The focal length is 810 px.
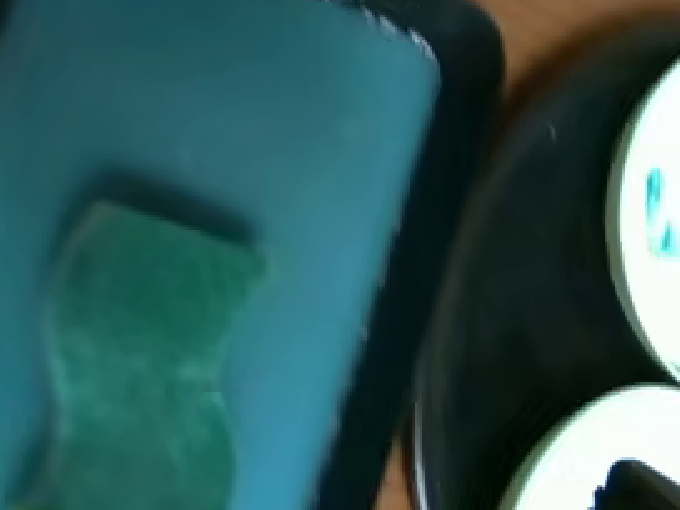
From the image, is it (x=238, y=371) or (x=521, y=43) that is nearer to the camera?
(x=238, y=371)

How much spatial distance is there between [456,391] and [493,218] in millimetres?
76

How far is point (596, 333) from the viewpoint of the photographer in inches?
15.24

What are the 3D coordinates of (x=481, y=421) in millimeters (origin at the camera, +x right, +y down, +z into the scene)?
(60, 71, 360)

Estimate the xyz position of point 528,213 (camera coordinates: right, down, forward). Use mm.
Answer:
(83, -19, 369)

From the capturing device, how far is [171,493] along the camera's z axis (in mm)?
302

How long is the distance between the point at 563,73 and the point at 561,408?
0.497ft

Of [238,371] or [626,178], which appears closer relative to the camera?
[238,371]

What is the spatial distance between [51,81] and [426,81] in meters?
0.156

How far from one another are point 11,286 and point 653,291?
0.290 metres

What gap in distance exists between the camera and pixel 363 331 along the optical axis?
0.337m

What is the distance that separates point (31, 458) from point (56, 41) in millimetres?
149

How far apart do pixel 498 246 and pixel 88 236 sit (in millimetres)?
176

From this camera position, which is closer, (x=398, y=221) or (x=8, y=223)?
(x=8, y=223)

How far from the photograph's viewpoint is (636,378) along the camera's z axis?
1.303 ft

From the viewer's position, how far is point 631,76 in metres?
0.394

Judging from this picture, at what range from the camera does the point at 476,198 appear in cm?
35.6

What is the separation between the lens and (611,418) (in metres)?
0.371

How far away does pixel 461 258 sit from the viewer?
13.91 inches

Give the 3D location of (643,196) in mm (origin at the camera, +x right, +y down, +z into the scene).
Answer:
(141, -28, 393)

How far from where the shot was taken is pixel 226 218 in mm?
310
